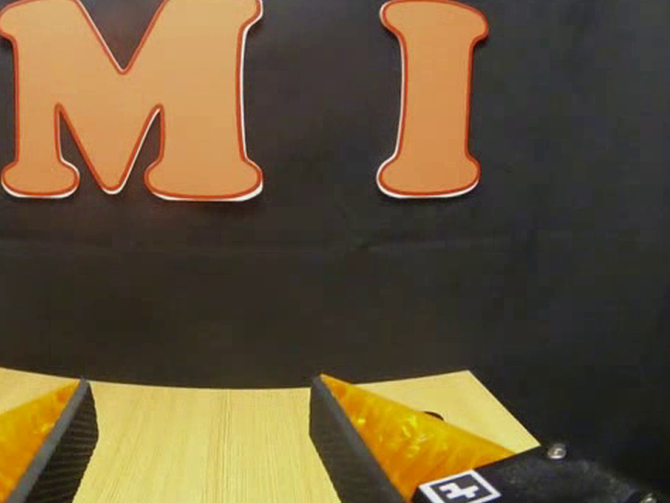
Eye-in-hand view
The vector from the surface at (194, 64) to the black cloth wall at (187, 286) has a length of 33.3 cm.
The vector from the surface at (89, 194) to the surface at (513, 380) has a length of 80.3 cm.
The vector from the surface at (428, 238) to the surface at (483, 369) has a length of 31.9 cm.
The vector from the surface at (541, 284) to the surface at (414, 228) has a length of 28.0 cm.
